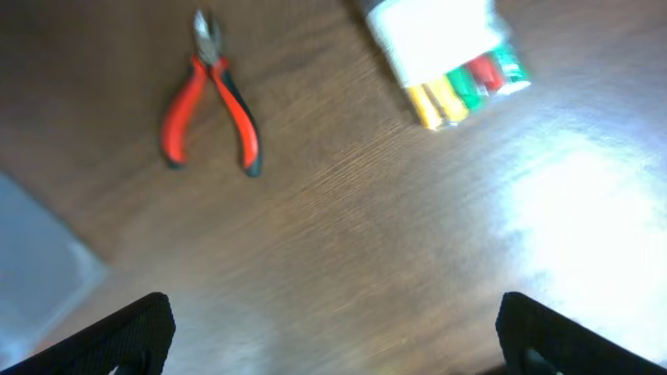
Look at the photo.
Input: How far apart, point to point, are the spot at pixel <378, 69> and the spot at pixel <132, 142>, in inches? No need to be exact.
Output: roughly 7 inches
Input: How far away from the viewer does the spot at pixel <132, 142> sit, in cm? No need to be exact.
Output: roughly 26 centimetres
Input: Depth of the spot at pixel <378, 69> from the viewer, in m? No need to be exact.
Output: roughly 0.23 metres
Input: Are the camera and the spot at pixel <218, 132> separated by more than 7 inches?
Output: yep
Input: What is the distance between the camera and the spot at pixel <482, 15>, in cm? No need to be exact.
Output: roughly 18 centimetres
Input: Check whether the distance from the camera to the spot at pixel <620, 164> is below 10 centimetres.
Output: nope
